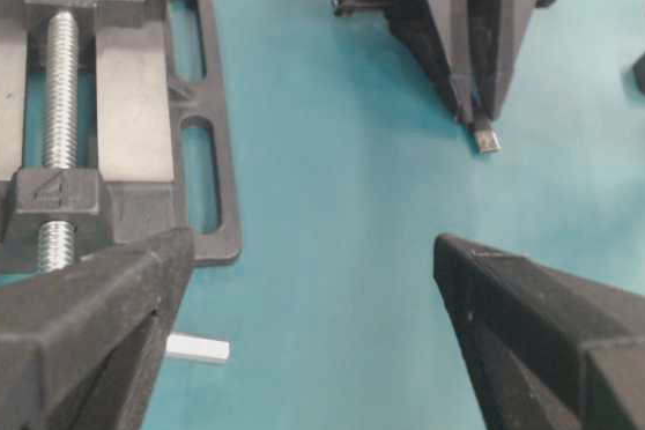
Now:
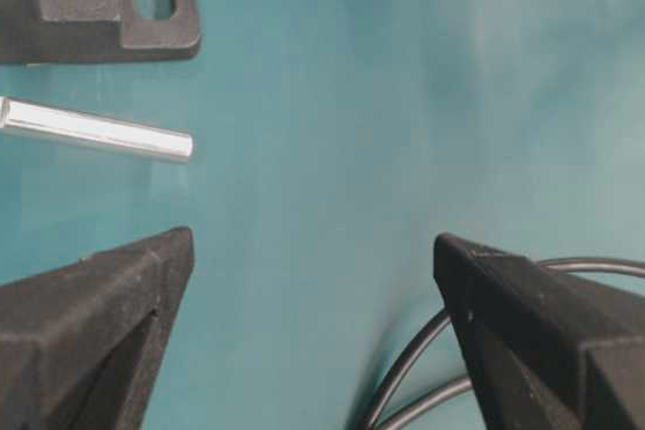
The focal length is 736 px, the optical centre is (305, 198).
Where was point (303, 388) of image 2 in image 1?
out of view
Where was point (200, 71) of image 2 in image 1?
[239, 275]
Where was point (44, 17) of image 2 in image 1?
[116, 239]
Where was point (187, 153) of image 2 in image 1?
[225, 356]
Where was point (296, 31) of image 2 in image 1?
[321, 240]
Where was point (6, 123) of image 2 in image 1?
hidden
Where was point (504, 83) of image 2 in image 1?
hidden
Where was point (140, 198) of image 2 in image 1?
[182, 390]
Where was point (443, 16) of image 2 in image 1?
[450, 225]
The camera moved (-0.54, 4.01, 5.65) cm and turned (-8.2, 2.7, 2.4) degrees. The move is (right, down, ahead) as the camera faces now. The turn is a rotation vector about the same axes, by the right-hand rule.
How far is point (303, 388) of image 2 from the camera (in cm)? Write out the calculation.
Same point in image 1: out of view, so can't triangulate
Depth: about 26.2 cm
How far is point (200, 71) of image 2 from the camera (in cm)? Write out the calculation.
Same point in image 1: (239, 275)
Lens distortion: small
Corrected for the turn = (239, 275) rotated by (8.2, -2.7, -2.4) degrees = (205, 173)
Parallax in y = 173 - 71 = 102 px
Pixels from centre = 173 - 198 = -25 px
Depth = (focal length * move down - pixels from centre * move ahead) / parallax = (736 * 4.01 - (-25) * 5.65) / 102 = (2951.36 - (-141.25)) / 102 = 3092.61 / 102 = 30.3 cm
